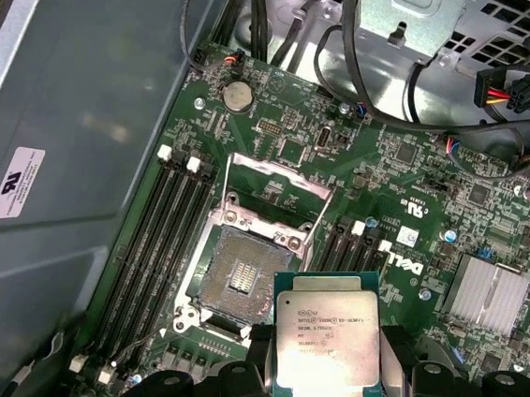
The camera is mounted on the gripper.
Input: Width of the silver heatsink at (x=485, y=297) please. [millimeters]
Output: About 46 millimeters across.
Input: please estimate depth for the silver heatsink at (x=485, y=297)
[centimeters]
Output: Depth: 24.5 centimeters.
